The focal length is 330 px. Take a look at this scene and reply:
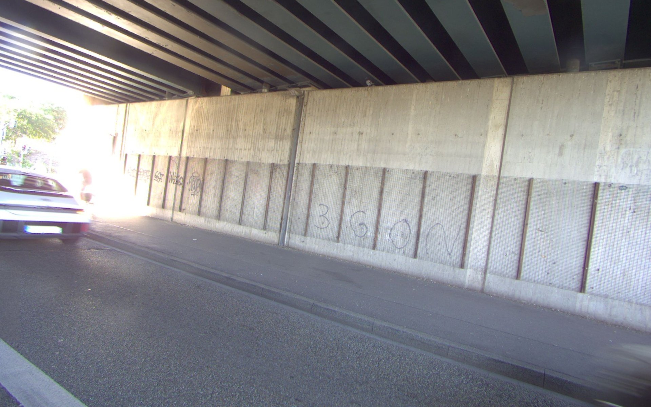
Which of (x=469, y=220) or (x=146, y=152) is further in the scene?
(x=146, y=152)

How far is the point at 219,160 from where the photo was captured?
38.1 ft

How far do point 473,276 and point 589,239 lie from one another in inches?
85.4

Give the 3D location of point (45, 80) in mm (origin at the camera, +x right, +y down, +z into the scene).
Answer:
(-12812, -5809, 15260)

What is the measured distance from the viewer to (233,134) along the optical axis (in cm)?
1126

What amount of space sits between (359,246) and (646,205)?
18.4 feet

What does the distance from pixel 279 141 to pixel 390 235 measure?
4464mm

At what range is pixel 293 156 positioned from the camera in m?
9.84

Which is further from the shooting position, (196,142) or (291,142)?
(196,142)

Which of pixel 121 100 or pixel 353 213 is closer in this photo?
pixel 353 213

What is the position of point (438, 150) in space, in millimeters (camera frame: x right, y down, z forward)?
(2590, -1384, 7776)

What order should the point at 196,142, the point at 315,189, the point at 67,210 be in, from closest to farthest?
the point at 67,210 → the point at 315,189 → the point at 196,142

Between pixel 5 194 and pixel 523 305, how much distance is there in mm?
9762

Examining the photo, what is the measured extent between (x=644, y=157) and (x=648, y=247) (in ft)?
5.00

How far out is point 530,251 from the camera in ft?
22.1

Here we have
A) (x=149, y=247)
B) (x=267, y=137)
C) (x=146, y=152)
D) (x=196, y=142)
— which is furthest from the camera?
(x=146, y=152)

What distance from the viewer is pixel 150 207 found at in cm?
1359

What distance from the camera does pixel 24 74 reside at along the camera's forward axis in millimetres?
14704

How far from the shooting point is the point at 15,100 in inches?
2112

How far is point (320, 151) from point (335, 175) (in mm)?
871

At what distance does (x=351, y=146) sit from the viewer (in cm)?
891

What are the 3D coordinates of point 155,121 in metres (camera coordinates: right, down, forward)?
(-7.03, -3.59, 13.71)

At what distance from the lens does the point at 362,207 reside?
8.67 m
